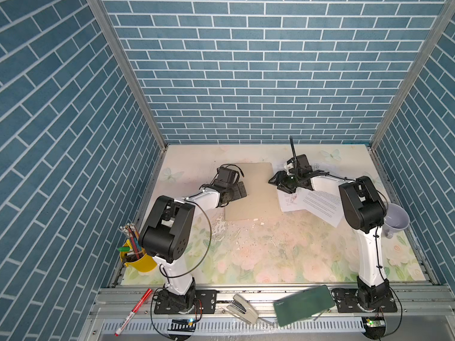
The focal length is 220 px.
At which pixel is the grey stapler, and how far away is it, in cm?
(240, 306), 72.4 cm
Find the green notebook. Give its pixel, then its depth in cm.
(296, 307), 73.8 cm
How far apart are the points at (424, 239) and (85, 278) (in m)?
1.242
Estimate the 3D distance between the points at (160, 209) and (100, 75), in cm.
61.2
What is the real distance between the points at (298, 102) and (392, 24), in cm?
45.2
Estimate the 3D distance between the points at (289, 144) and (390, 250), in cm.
58.1
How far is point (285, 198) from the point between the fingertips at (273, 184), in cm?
8.4
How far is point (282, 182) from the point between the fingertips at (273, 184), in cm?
10.7
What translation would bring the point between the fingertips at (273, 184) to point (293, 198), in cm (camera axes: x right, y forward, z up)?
9.3, -2.2, -6.0
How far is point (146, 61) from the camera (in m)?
0.920
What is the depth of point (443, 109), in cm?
80.4
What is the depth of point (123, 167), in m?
0.915
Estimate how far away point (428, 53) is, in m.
0.875
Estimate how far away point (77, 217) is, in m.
0.682
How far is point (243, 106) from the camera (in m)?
1.090
